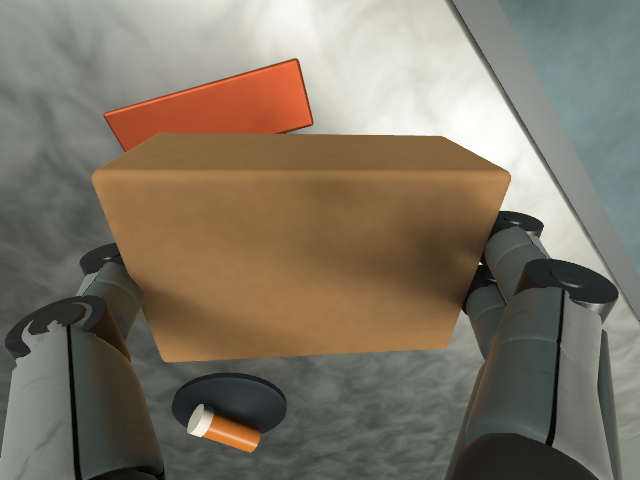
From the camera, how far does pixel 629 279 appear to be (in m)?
0.394

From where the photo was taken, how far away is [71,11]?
21.1 cm

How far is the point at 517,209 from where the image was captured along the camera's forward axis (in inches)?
12.78

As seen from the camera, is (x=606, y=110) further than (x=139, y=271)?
Yes

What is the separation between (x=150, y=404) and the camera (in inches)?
18.43

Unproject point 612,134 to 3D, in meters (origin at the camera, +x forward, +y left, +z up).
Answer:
(1.136, -1.120, 0.404)

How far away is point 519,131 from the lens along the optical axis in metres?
0.279

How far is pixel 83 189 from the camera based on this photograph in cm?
28.0

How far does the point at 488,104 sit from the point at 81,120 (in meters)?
0.351

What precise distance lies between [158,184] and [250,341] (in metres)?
0.067

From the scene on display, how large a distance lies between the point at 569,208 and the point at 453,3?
250mm

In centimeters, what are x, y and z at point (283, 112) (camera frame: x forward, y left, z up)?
(24.0, 2.9, 10.3)

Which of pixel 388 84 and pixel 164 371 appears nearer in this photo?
pixel 388 84

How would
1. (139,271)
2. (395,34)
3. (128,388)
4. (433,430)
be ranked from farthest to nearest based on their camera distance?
(433,430) > (395,34) > (139,271) > (128,388)

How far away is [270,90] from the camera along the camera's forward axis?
0.757 ft

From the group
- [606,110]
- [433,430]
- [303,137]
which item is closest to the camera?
[303,137]

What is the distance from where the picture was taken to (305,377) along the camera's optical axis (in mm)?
459

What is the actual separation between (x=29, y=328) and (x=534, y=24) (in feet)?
4.368

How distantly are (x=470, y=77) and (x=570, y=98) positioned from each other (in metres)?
1.167

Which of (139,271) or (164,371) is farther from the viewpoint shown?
(164,371)

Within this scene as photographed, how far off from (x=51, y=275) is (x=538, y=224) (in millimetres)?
437

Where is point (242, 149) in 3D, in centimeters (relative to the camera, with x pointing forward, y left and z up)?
(9.9, 2.6, 3.0)

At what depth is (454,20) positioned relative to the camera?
23.0 centimetres
